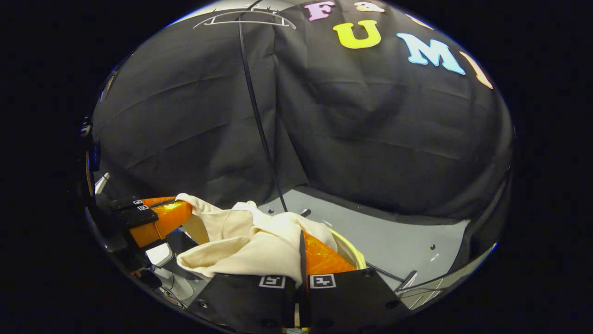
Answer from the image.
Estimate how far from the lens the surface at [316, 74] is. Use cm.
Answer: Approximately 68.7 cm
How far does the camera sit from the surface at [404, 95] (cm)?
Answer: Approximately 46.8 cm
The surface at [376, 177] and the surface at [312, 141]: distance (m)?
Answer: Approximately 0.466 m
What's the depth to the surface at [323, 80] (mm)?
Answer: Approximately 684 mm
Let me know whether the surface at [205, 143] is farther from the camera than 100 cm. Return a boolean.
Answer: False
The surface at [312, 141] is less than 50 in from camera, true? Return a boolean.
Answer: True
